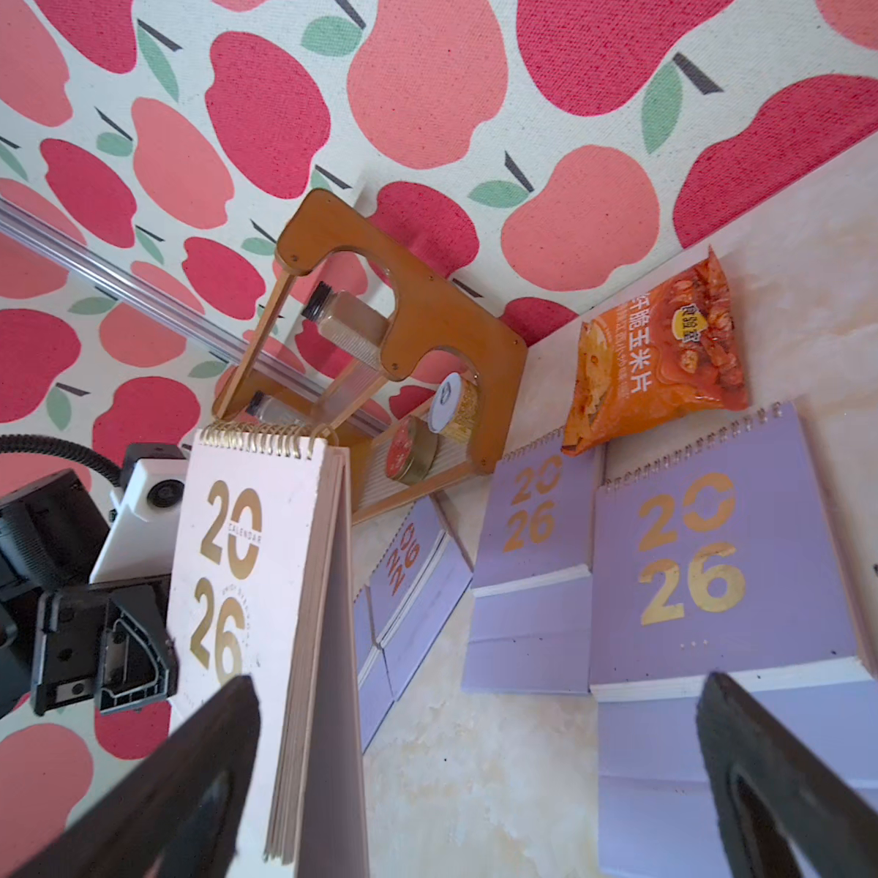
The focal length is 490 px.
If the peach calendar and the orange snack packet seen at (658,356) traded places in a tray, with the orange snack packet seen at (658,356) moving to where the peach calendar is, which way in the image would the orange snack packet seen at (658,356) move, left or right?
left
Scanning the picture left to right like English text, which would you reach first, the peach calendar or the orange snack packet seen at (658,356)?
the peach calendar
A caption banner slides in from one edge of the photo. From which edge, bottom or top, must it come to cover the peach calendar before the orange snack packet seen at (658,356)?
bottom
